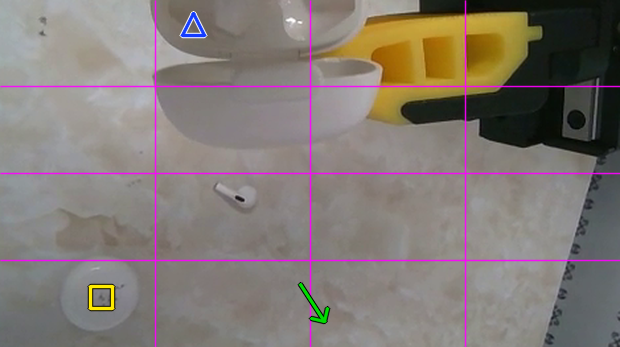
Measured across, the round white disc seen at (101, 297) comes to 4.7 cm.
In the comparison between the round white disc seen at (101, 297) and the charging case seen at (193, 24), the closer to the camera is the charging case.
